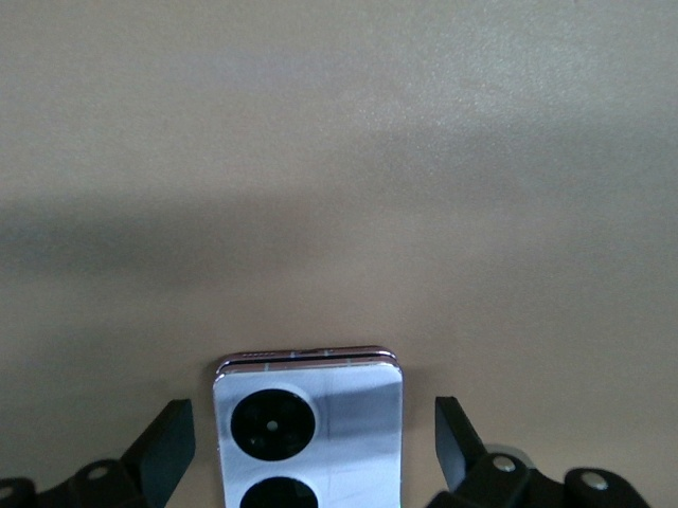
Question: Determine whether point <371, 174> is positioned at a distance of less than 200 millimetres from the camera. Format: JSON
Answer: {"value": true}

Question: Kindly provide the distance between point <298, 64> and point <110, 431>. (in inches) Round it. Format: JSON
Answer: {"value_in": 6}

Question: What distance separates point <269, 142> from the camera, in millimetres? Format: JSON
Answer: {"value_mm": 148}

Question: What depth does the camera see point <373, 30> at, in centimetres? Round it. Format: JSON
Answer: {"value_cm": 14}

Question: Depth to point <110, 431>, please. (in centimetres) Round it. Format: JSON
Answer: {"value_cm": 17}

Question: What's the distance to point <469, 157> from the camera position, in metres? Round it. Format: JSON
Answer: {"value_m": 0.15}

